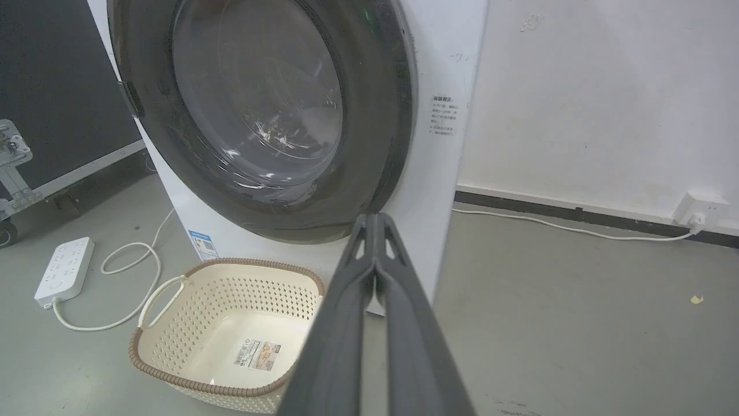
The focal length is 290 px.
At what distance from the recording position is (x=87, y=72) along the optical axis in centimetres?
91.6

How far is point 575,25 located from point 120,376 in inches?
49.80

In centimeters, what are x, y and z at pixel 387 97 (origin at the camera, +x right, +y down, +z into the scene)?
(2.0, -11.8, 30.5)

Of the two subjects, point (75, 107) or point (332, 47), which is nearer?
point (332, 47)

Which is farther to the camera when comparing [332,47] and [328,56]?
[328,56]

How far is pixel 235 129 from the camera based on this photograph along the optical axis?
0.517m

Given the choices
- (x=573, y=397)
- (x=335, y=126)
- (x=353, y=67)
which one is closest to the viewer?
(x=353, y=67)

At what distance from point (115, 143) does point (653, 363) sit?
1.722 m

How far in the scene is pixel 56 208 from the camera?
3.186 ft

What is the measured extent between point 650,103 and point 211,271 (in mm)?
1122

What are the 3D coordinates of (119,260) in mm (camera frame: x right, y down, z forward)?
(-737, 163, 811)

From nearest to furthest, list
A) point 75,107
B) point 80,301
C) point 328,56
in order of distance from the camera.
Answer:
point 328,56 < point 80,301 < point 75,107

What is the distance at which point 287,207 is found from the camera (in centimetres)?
46.1

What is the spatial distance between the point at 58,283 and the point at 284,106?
2.686ft

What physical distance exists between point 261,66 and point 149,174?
1195mm

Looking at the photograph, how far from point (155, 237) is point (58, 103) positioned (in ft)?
1.794

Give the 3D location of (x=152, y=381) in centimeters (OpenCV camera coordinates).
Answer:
(-42.8, 34.7, 53.7)

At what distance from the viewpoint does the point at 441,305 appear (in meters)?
0.677

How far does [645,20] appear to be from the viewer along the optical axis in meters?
0.594

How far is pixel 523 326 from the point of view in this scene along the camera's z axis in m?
0.625

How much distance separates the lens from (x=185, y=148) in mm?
493

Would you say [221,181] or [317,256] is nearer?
[221,181]

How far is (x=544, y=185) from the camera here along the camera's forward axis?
87.6 cm
